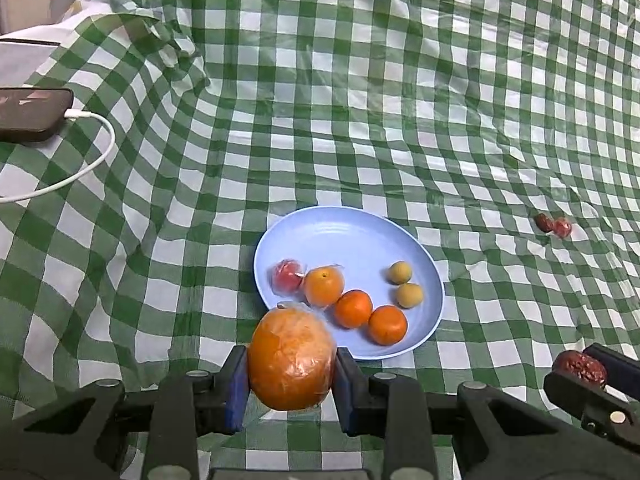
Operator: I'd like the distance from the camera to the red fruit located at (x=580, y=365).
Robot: approx. 159 mm
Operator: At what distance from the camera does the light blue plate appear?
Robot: approx. 473 mm
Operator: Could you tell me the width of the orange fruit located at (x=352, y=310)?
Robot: approx. 39 mm
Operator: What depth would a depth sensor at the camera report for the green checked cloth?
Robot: approx. 627 mm
